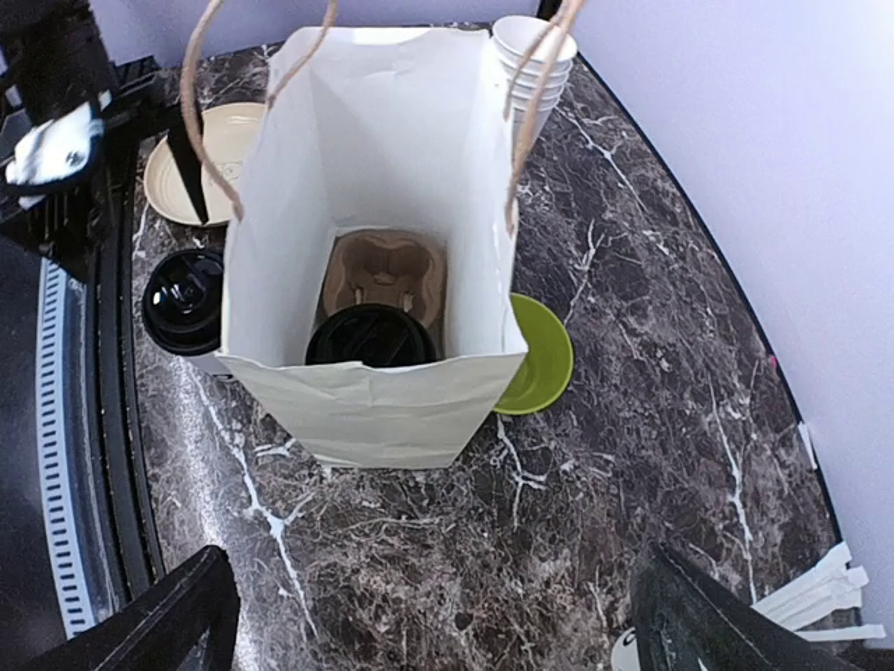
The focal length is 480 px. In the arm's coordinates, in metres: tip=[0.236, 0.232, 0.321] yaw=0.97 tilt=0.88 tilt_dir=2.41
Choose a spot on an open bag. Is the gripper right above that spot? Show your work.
Open bag: pixel (365, 250)
Spot straight below the gripper: (383, 551)
Gap right in the image ≈ -0.027 m
Gap up in the image ≈ 0.269 m
Image right, in the arm's axes = (cos(yaw), sin(yaw)) = (cos(0.97), sin(0.97)) = (0.565, 0.825)
Image up, in the arm's axes = (-sin(yaw), cos(yaw)) = (-0.825, 0.565)
Move = gap right * image right + gap up * image up = -0.027 * (0.565, 0.825) + 0.269 * (-0.825, 0.565) = (-0.237, 0.130) m
New position = tip + move = (0.236, 0.232) + (-0.237, 0.130) = (-0.001, 0.362) m
Distance to move = sqrt((-0.237)^2 + 0.130^2) = 0.270 m
Lined up (within 0.02 m)? 0.270 >= 0.02, so no
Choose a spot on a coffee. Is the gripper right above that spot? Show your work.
Coffee: pixel (182, 301)
Spot straight below the gripper: (383, 551)
Gap right in the image ≈ -0.158 m
Gap up in the image ≈ 0.165 m
Image right, in the arm's axes = (cos(yaw), sin(yaw)) = (cos(0.97), sin(0.97)) = (0.565, 0.825)
Image up, in the arm's axes = (-sin(yaw), cos(yaw)) = (-0.825, 0.565)
Move = gap right * image right + gap up * image up = -0.158 * (0.565, 0.825) + 0.165 * (-0.825, 0.565) = (-0.225, -0.037) m
New position = tip + move = (0.236, 0.232) + (-0.225, -0.037) = (0.011, 0.195) m
Distance to move = sqrt((-0.225)^2 + (-0.037)^2) = 0.228 m
Lined up (within 0.02 m)? 0.228 >= 0.02, so no
